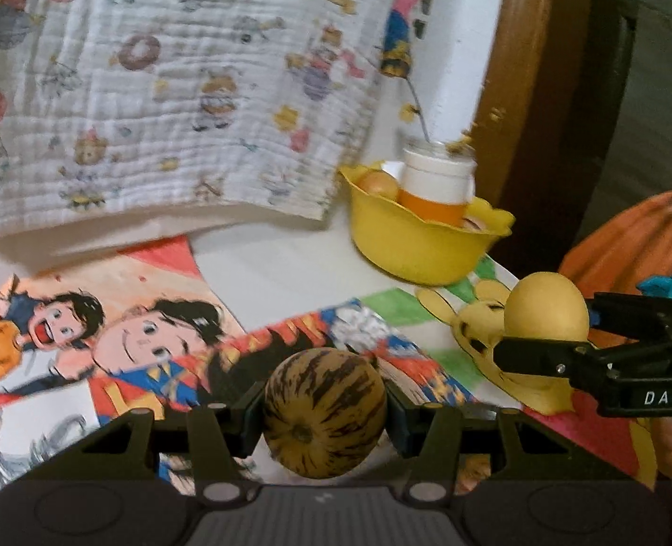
How far back from the lens is the surface at x=231, y=427 (millimeters)?
About 99 millimetres

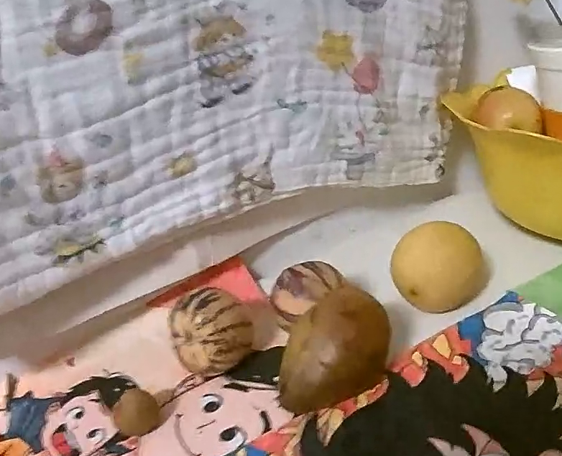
How far back from the lens is the surface at x=158, y=216 (millimeters)?
About 342 millimetres

